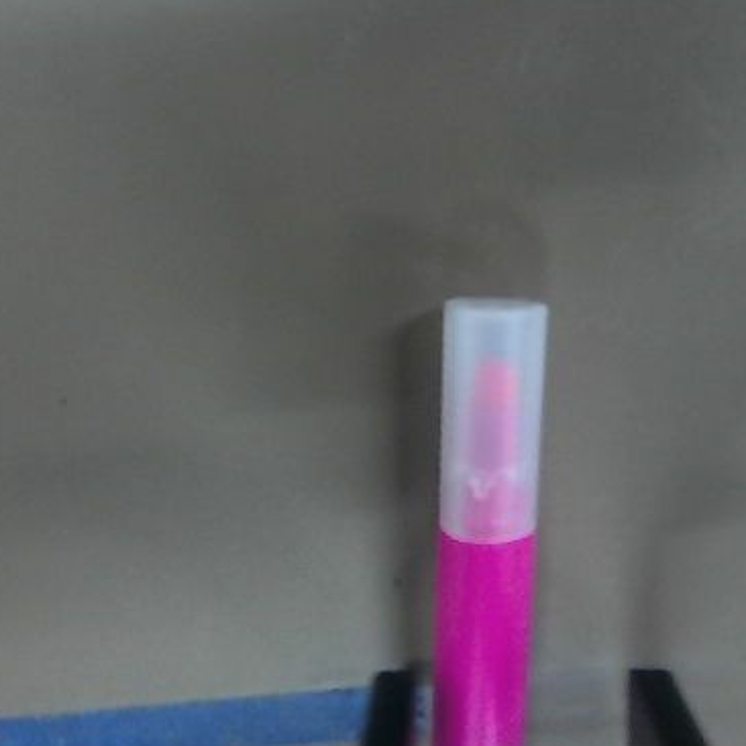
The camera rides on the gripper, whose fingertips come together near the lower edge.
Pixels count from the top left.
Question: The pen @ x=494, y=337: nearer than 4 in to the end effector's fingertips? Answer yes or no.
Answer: Yes.

